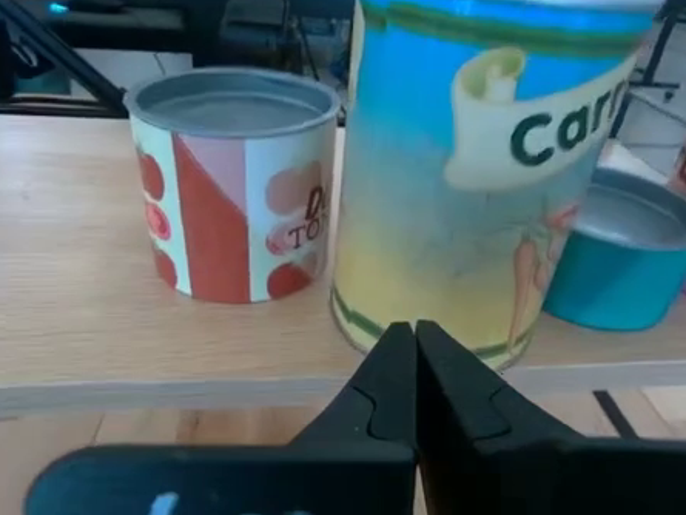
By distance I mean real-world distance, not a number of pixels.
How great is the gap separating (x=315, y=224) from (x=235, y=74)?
63 mm

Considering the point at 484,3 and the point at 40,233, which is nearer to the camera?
the point at 484,3

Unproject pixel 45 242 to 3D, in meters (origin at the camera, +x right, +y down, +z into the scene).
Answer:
(-0.109, -0.005, 0.186)

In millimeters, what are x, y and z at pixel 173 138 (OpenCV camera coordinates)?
(-44, -31, 130)

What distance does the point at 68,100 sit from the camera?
0.630 meters

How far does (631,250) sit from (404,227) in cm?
7.3

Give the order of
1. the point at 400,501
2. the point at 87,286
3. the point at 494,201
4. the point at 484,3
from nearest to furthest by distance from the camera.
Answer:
the point at 400,501 < the point at 484,3 < the point at 494,201 < the point at 87,286

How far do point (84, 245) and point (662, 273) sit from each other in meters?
0.196

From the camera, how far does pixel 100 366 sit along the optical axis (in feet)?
0.455

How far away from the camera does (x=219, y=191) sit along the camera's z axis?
0.135m

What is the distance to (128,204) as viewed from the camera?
21.3 centimetres

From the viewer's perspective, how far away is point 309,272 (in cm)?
16.9

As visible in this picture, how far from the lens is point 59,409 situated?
134 mm

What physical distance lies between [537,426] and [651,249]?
0.362 feet

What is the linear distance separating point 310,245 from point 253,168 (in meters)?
0.039

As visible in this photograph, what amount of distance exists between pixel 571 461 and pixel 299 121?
0.144 meters

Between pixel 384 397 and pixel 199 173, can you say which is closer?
pixel 384 397

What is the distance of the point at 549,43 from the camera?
97 millimetres

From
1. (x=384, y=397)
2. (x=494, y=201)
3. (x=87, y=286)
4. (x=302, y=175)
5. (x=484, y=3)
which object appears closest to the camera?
(x=384, y=397)

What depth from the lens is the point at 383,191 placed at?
12.7 cm

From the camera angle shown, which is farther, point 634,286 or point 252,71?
point 252,71

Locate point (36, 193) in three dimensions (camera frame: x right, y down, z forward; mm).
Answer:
(-130, -27, 215)

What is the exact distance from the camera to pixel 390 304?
138mm
